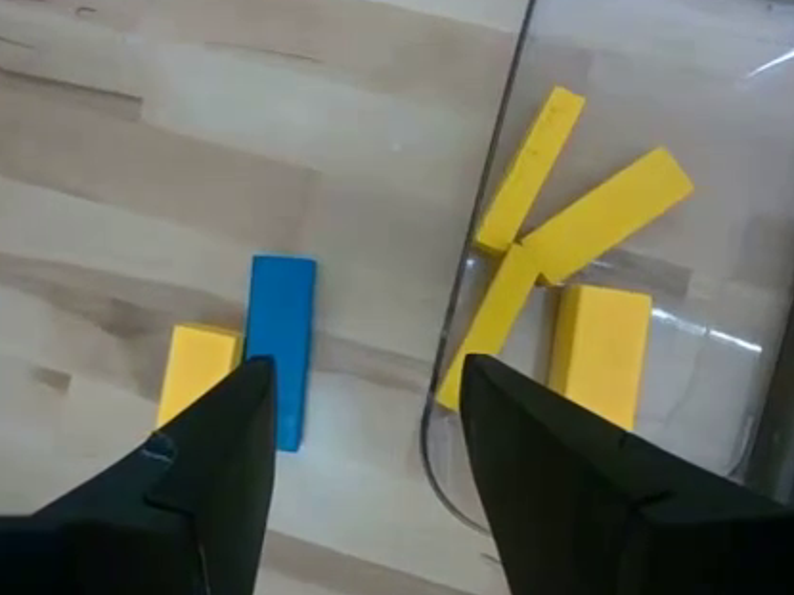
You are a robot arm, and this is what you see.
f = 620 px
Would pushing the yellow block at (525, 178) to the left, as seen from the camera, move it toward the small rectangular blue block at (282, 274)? yes
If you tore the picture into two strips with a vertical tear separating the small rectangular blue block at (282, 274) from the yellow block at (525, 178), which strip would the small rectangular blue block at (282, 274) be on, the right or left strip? left
